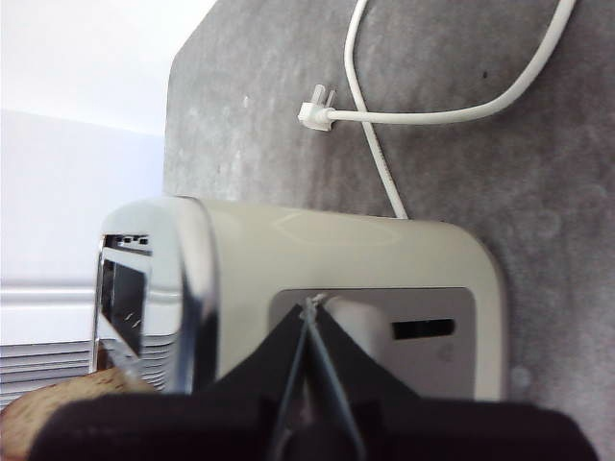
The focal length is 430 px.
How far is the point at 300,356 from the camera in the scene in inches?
3.99

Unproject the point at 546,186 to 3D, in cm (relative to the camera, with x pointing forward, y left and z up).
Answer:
(22.9, -12.1, 2.2)

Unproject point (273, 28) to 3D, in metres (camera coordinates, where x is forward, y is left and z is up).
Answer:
(0.532, 0.051, 0.246)

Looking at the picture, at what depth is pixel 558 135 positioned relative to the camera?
225 millimetres

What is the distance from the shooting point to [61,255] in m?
1.393

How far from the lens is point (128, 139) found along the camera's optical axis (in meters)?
1.476

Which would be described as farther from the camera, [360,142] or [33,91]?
[33,91]

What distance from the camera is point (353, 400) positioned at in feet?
0.250

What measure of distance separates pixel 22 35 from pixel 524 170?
1.154 metres

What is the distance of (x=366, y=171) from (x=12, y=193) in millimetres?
1355

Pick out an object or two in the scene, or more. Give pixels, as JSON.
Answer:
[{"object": "white power cable", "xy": [378, 153]}]

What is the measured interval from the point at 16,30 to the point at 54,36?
0.078 metres

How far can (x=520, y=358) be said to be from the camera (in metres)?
0.234

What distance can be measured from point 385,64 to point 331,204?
0.423ft

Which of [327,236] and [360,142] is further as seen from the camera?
[360,142]

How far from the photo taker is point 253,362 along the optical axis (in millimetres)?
92

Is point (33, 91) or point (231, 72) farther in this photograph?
point (33, 91)

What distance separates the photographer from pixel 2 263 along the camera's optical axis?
1310mm
